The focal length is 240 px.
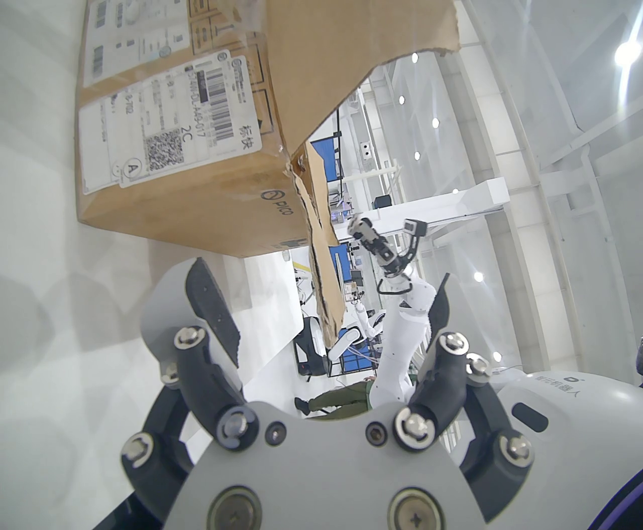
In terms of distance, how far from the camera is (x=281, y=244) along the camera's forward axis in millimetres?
388

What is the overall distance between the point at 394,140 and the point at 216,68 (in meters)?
7.44

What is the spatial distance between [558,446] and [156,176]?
1.565ft

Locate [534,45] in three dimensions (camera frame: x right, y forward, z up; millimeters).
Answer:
(3532, 3562, 3752)

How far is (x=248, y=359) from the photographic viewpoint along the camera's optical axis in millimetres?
408

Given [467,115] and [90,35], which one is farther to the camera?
[467,115]

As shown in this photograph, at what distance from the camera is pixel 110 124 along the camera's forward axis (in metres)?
0.17

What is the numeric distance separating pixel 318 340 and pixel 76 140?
2.99 m

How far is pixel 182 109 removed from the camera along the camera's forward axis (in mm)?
161

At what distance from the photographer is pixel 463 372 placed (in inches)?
2.98

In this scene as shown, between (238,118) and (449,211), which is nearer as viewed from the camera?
(238,118)

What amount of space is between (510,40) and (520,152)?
2052 mm

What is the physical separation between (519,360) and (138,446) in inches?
266.31

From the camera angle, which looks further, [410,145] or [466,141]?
[410,145]

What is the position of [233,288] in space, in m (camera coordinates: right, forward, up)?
(-0.158, 0.402, -0.039)

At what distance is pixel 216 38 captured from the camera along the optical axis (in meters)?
0.16

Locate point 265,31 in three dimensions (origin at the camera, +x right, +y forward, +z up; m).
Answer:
(-0.042, 0.154, 0.160)

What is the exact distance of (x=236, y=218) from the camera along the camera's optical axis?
0.737 feet

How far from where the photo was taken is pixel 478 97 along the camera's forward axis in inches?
175.16

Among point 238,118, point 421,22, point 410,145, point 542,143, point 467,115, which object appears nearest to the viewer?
point 421,22

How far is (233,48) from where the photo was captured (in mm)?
160

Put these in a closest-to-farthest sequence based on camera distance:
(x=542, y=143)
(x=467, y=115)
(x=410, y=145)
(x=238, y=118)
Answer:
(x=238, y=118) < (x=542, y=143) < (x=467, y=115) < (x=410, y=145)

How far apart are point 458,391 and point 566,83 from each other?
578.6 cm
